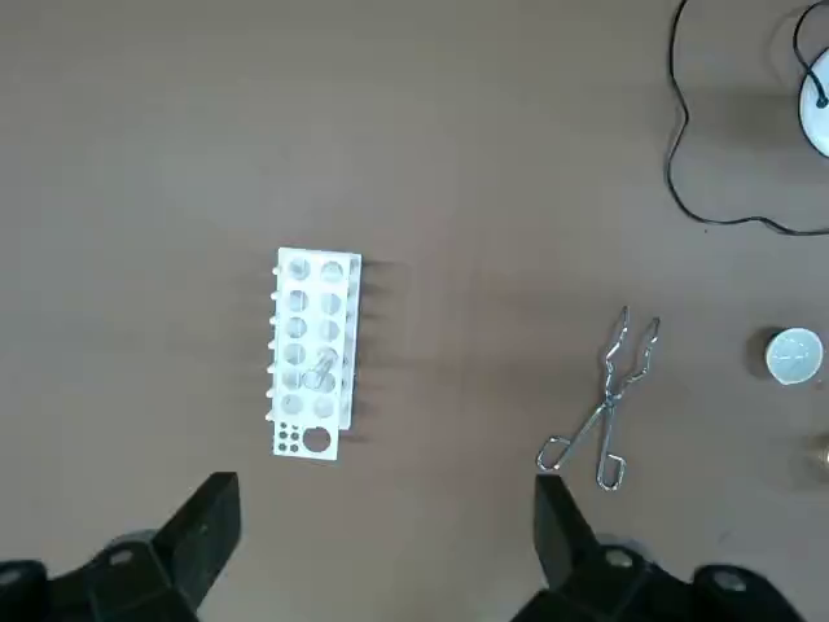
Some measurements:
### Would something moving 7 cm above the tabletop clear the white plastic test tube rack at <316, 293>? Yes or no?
No.

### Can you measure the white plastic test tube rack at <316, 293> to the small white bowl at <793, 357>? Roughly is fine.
Around 56 cm.

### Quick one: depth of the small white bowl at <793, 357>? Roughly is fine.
Around 59 cm.

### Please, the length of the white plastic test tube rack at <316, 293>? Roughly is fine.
Around 22 cm.

